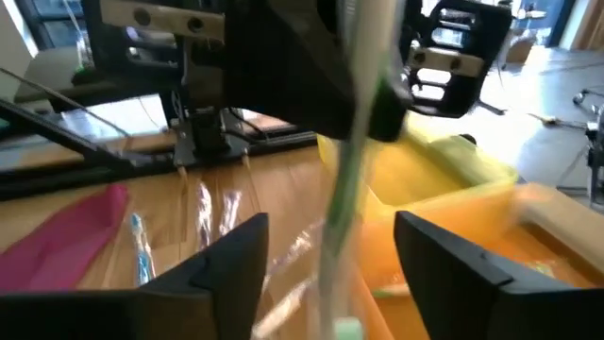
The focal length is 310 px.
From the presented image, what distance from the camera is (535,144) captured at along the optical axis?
2.260 metres

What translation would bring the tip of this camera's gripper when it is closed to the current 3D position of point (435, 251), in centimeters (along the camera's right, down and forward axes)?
(2.2, 0.2, -3.1)

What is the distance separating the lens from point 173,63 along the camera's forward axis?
14.3cm

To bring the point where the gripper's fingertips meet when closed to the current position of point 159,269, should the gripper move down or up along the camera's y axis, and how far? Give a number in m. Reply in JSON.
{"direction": "down", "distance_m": 0.093}

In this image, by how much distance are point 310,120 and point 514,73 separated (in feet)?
14.867

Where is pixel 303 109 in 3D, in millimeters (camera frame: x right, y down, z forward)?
(-1, -17, 88)

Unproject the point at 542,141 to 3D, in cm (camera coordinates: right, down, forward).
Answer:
(178.0, -21.6, 230.8)

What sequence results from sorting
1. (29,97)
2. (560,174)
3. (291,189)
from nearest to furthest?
(291,189) → (29,97) → (560,174)

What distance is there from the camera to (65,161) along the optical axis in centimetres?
51.9

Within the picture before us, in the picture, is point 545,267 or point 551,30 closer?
point 545,267

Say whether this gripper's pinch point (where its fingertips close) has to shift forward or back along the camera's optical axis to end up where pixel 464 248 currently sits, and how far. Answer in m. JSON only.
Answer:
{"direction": "back", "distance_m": 0.035}

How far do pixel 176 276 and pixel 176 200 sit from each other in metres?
0.422

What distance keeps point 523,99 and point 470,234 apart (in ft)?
10.958

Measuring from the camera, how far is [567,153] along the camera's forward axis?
2.137 m

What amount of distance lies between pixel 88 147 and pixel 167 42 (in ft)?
1.363

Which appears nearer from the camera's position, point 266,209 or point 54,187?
point 266,209

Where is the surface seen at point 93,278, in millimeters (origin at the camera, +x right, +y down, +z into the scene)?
(-238, 120, 335)

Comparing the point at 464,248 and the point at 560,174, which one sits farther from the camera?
the point at 560,174

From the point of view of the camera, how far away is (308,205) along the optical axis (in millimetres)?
431

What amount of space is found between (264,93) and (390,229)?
0.257 meters

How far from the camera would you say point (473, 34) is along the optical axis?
150 millimetres

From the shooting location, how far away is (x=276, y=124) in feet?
2.038

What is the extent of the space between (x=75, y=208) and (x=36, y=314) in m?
0.503

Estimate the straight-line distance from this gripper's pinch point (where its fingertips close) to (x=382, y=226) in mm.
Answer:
220

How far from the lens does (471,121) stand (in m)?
2.655

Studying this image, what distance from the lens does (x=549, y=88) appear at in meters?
3.214

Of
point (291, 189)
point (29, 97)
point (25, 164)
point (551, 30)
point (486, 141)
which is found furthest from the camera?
point (551, 30)
